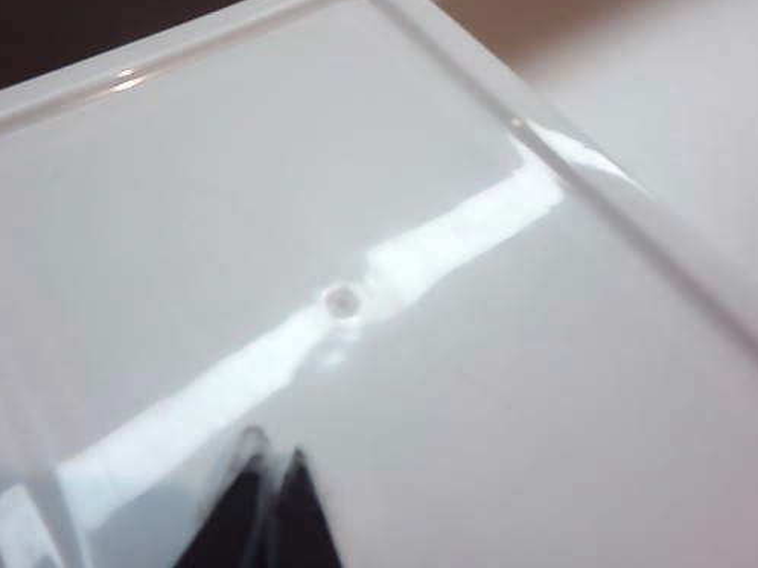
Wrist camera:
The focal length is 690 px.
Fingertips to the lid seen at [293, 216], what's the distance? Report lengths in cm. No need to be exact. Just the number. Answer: 5
